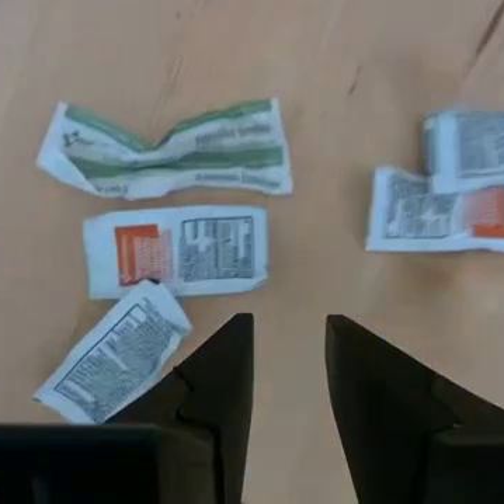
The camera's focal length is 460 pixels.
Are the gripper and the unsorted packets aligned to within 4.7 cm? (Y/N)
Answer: Y
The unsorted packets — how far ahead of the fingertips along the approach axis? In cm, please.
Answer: Around 4.5 cm forward.
